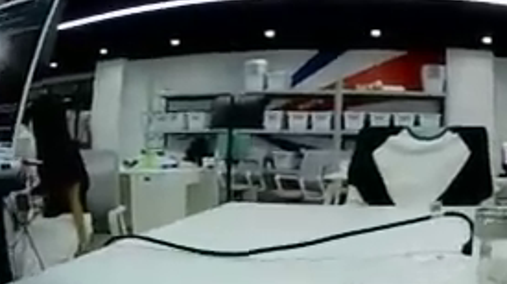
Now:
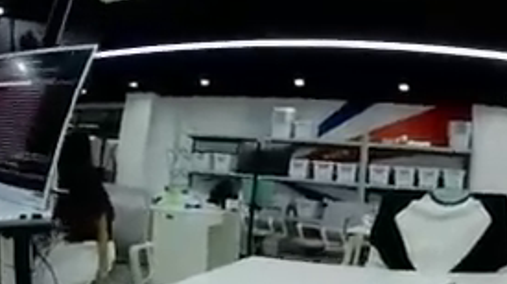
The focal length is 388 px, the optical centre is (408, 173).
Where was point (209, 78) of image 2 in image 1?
[179, 37]
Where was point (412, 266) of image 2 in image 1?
[392, 202]
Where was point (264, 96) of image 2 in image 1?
[235, 51]
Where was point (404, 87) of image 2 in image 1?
[376, 33]
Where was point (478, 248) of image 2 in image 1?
[458, 180]
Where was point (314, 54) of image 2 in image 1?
[283, 5]
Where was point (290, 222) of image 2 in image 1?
[267, 174]
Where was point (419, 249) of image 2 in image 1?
[398, 185]
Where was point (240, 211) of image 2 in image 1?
[217, 167]
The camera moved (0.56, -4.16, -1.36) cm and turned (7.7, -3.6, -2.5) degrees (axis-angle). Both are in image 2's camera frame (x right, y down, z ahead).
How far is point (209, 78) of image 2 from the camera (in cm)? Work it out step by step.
In image 1: (179, 37)
Lens distortion: too large to triangulate
Depth ≈ 514.8 cm
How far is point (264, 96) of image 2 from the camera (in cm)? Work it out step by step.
In image 1: (235, 51)
Lens distortion: too large to triangulate
Depth ≈ 526.6 cm
